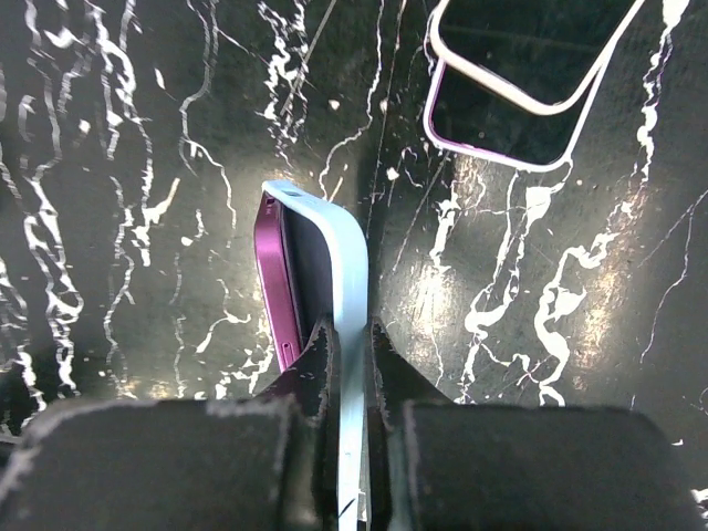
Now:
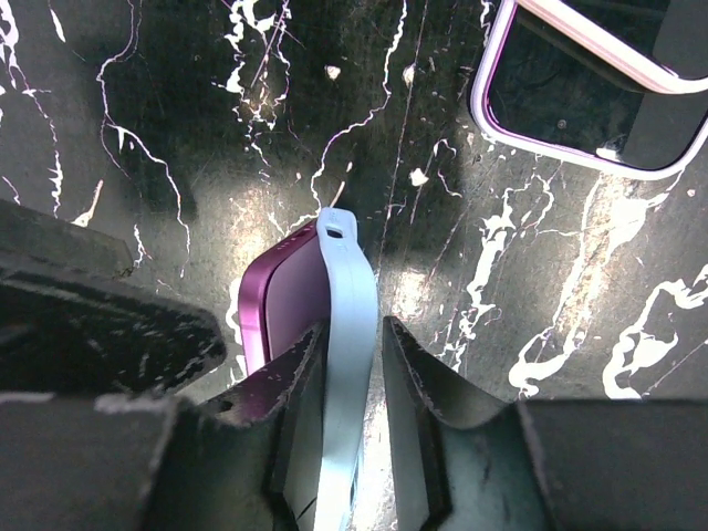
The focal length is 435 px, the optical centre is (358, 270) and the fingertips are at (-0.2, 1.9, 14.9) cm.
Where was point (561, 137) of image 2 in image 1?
[481, 143]
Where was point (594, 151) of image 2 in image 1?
[505, 152]
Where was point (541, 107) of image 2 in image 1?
[467, 124]
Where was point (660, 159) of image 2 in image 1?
[549, 157]
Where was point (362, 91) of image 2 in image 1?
[353, 116]
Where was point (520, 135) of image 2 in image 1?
[455, 143]
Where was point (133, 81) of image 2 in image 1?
[203, 112]
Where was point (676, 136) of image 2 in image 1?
[556, 141]
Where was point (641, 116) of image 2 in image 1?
[531, 129]
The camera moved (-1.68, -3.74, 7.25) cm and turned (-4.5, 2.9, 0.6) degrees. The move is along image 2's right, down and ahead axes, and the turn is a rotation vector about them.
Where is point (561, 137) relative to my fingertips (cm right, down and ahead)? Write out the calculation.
Match in image 1: (481, 143)
Lens distortion: small
Without the rotation = (481, 143) rotated by (4.5, -2.9, -0.6) degrees = (459, 106)
Disparity in x = 459 - 561 = -102 px
Pixels from centre = 459 - 358 = 101 px
Depth = (focal length * move right - pixels from centre * move ahead) / disparity = (435 * (-1.68) - 101 * 7.25) / (-102) = (-730.8 - 732.25) / (-102) = -1463.05 / (-102) = 14.3 cm
Right of the camera = (x - centre x) * depth / focal length = (561 - 358) * 14.3 / 435 = 6.7 cm
Down from the camera = (y - centre y) * depth / focal length = (137 - 270) * 14.3 / 435 = -4.4 cm
Offset = (right, down, depth) - fingertips = (6.7, -4.4, 14.3) - (-0.2, 1.9, 14.9) = (6.9, -6.3, -0.6) cm
Would closing now pinch that exact spot? no
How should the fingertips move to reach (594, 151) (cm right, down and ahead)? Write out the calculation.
Match in image 1: (505, 152)
Lens distortion: small
Without the rotation = (505, 152) rotated by (4.5, -2.9, -0.6) degrees = (483, 115)
Disparity in x = 483 - 594 = -111 px
Pixels from centre = 483 - 358 = 125 px
Depth = (focal length * move right - pixels from centre * move ahead) / disparity = (435 * (-1.68) - 125 * 7.25) / (-111) = (-730.8 - 906.25) / (-111) = -1637.05 / (-111) = 14.7 cm
Right of the camera = (x - centre x) * depth / focal length = (594 - 358) * 14.7 / 435 = 8.0 cm
Down from the camera = (y - centre y) * depth / focal length = (151 - 270) * 14.7 / 435 = -4.0 cm
Offset = (right, down, depth) - fingertips = (8.0, -4.0, 14.7) - (-0.2, 1.9, 14.9) = (8.2, -5.9, -0.2) cm
Would closing now pinch that exact spot? no
